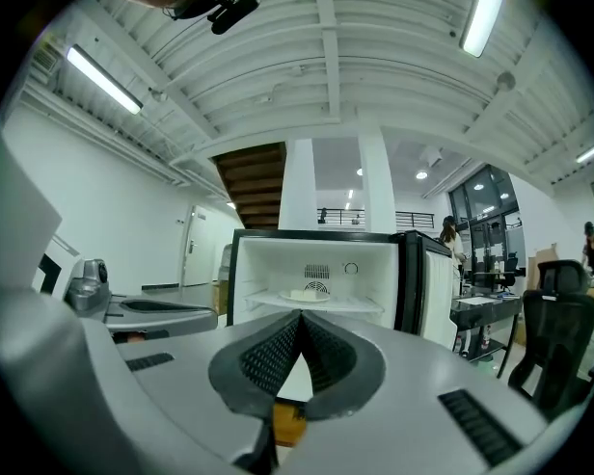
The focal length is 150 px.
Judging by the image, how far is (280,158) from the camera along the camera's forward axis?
2.414m

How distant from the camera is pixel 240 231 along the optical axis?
1.390 feet

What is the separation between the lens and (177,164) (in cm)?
238.1

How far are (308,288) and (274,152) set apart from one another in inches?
94.80

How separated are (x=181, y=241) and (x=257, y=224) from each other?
2082mm

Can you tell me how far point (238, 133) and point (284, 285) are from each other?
2298mm

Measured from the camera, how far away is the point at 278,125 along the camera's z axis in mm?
1715

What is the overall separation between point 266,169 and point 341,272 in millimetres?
2557

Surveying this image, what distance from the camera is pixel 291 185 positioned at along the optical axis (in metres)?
1.770

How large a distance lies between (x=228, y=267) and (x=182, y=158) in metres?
2.283

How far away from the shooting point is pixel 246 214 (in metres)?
3.373

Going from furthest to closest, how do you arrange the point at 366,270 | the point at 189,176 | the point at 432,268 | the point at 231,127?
the point at 189,176
the point at 231,127
the point at 366,270
the point at 432,268

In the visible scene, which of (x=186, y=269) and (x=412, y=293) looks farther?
(x=186, y=269)

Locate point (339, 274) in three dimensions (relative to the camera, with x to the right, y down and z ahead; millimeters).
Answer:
(162, 139, 532)

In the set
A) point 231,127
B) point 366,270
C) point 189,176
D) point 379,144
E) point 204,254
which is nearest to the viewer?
point 366,270

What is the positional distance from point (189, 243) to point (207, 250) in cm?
69.5

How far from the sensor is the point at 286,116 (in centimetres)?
170.4

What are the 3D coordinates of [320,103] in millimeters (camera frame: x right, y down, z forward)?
(320, -1846, 1583)

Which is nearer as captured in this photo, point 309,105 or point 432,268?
point 432,268

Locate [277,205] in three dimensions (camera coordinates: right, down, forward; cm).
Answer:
(-43.5, -70.0, 316.0)

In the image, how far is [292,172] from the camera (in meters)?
1.801

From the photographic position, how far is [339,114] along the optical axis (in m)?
1.507

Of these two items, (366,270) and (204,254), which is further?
(204,254)
